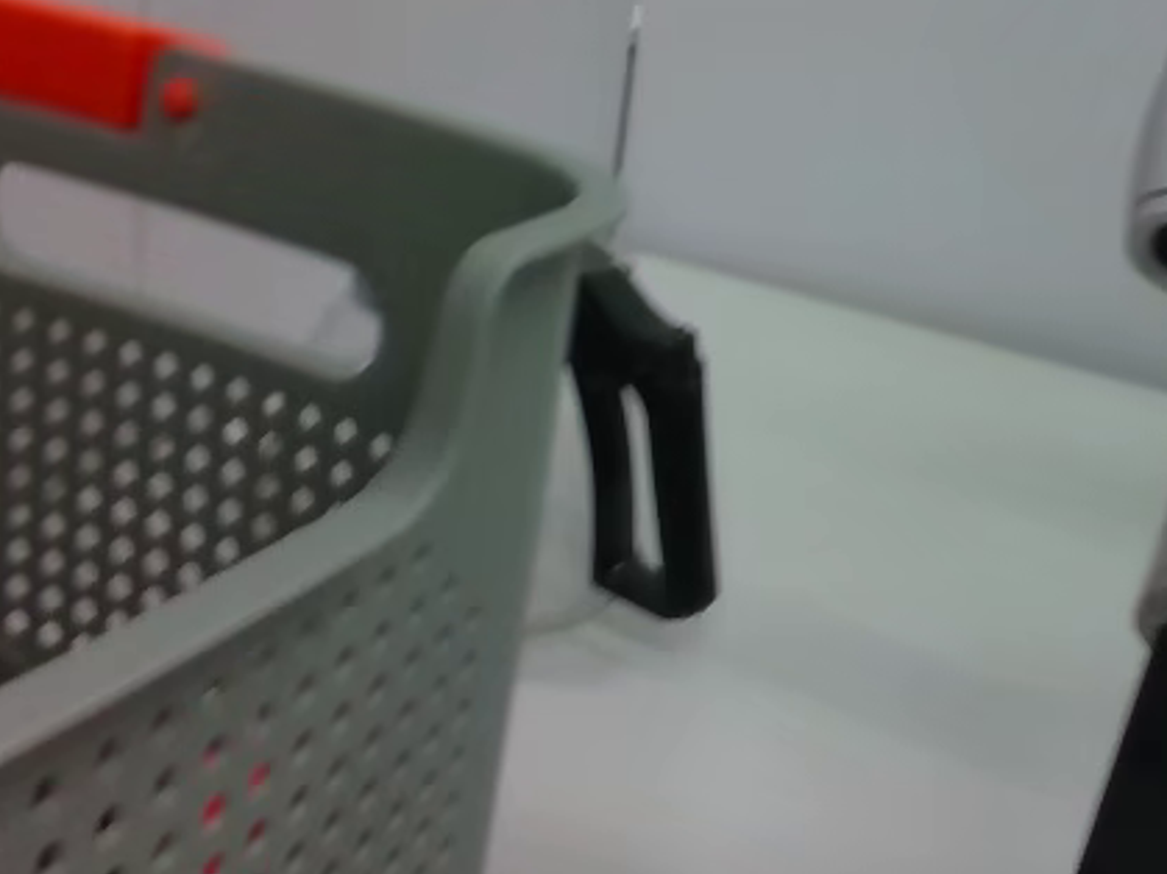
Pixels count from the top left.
How much does the black handle near (622, 343) measure along its longest side? Answer in mm.
Answer:
103 mm.
What distance separates the black handle near (622, 343) from the grey-green perforated storage bin near (201, 836)? Answer in mm.
Answer:
261 mm.
